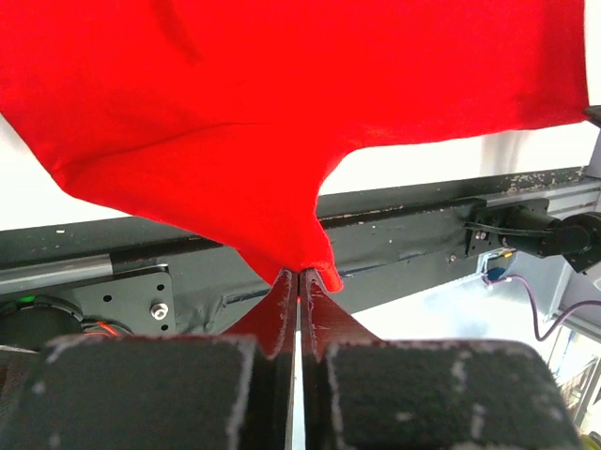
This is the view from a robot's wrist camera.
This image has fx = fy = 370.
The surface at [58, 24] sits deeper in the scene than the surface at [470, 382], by one hundred eighty-two millimetres.
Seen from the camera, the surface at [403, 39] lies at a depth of three hundred forty-one millimetres.
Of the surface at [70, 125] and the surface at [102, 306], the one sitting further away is the surface at [102, 306].
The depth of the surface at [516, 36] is four hundred seven millimetres.
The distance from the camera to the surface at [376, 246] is four hundred thirty-six millimetres.
